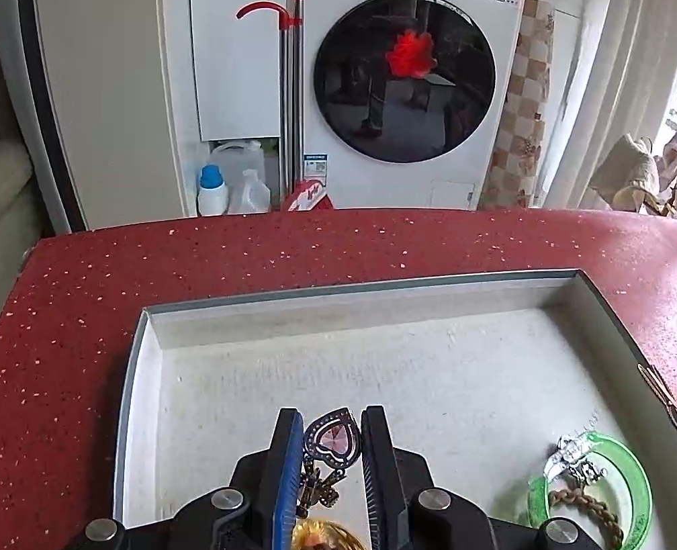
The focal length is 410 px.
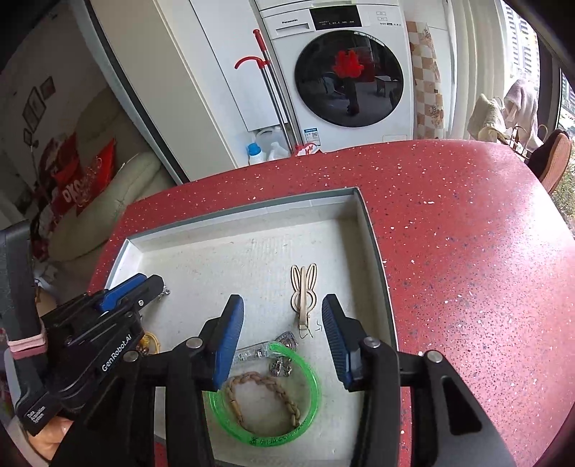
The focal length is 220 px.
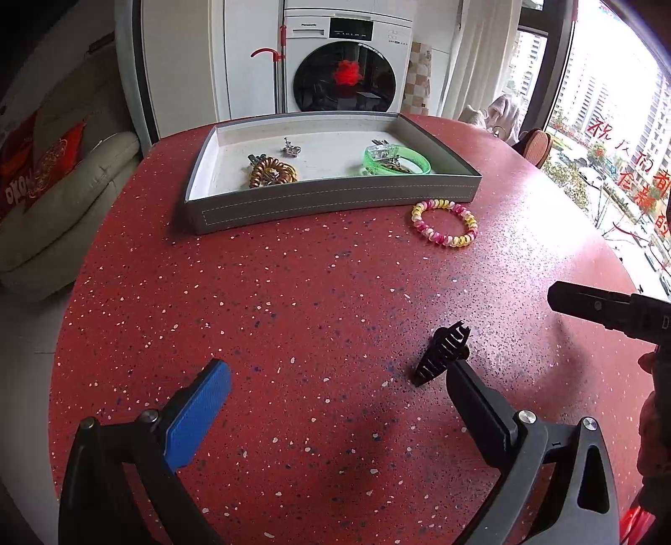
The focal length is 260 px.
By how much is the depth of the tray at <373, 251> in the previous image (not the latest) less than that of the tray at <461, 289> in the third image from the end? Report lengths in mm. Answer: 110
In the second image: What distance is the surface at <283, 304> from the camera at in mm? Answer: 172
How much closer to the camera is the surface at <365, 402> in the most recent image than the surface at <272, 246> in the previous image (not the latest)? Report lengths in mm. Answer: 77
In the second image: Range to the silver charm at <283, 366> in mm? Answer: 138
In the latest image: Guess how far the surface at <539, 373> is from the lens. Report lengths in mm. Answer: 143
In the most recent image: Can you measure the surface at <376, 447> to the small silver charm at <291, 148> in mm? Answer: 317
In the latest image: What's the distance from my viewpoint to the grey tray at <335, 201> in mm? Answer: 215
